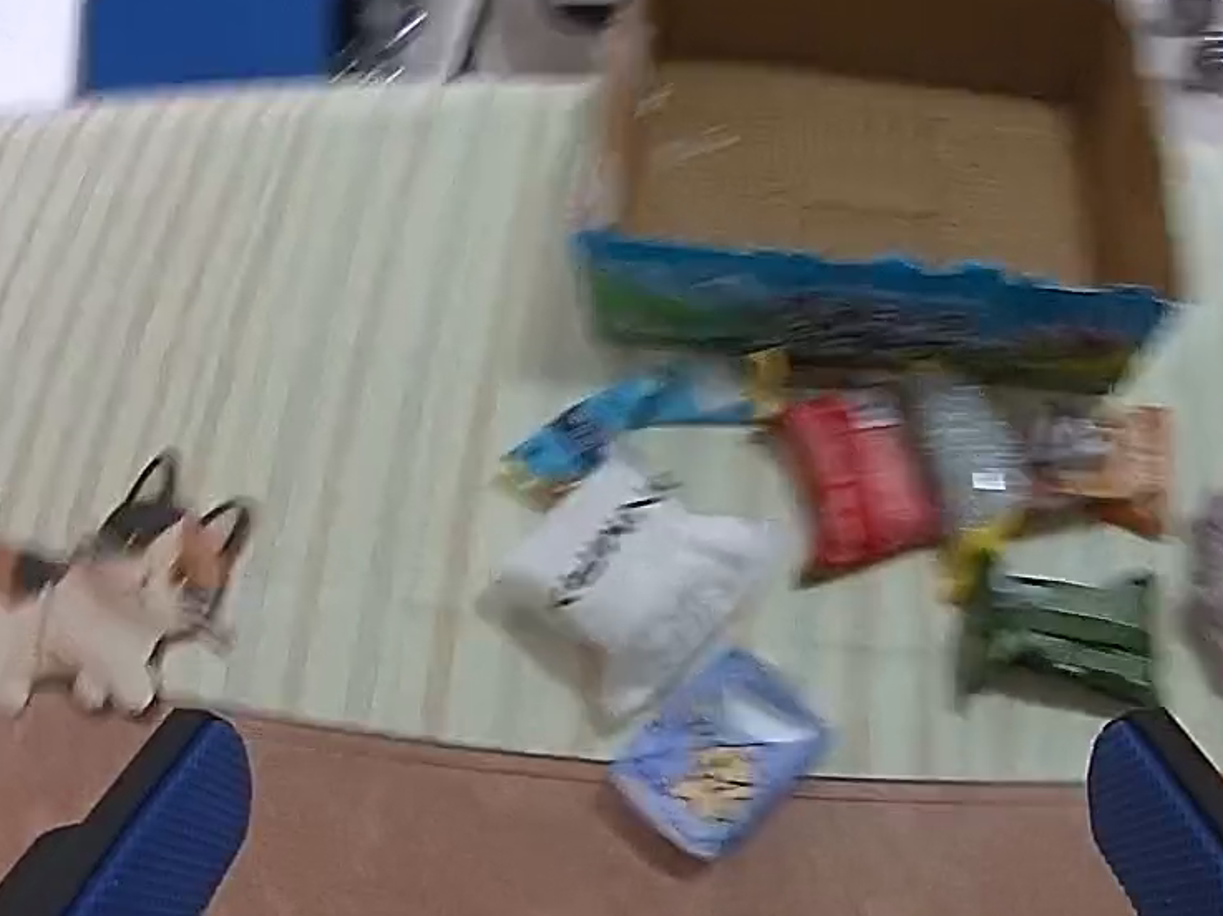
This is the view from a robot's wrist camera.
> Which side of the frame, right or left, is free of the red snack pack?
left
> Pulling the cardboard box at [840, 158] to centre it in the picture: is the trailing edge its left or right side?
right
